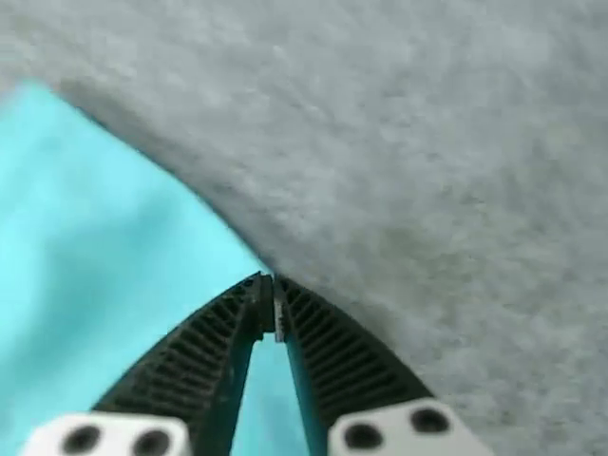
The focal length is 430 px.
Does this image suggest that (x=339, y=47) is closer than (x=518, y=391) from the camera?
Yes

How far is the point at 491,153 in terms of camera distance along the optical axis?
13.3 centimetres

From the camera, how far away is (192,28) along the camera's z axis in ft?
0.411

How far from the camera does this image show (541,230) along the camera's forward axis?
140 mm

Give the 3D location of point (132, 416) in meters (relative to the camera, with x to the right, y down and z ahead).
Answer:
(-0.030, 0.035, 0.079)

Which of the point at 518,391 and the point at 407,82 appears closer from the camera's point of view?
the point at 407,82

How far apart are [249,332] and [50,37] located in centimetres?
10.4

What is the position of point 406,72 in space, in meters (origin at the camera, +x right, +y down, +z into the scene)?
(0.031, -0.044, 0.127)

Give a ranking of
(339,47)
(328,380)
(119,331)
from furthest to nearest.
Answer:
(119,331) > (339,47) > (328,380)

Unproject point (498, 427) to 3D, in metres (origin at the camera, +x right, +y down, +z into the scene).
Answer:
(0.076, 0.078, 0.165)

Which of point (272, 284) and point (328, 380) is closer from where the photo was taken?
point (328, 380)

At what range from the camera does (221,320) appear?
0.357 feet

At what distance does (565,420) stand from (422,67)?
0.141 meters

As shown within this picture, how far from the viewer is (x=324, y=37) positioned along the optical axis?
12.5 centimetres

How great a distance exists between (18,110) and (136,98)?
36 millimetres

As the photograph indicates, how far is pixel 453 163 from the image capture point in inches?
5.30

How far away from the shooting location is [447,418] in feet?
0.253

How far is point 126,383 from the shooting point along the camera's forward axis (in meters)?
0.088

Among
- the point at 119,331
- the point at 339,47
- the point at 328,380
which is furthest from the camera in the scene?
the point at 119,331

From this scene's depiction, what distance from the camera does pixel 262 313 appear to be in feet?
0.405

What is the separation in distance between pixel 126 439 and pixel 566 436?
16.7cm

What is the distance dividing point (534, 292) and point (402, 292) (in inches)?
1.73
